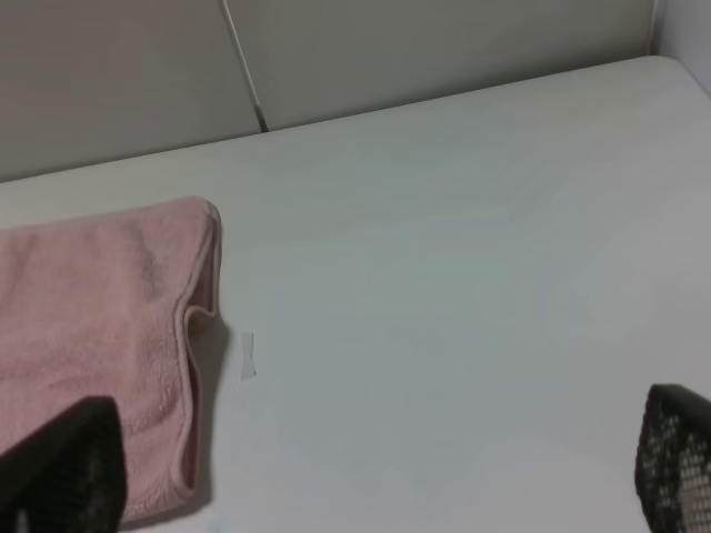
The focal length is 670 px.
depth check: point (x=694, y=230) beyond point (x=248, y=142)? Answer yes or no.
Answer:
no
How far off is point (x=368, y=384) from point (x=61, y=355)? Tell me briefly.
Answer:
About 23 cm.
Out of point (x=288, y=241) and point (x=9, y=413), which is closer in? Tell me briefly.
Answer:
Point (x=9, y=413), I think.
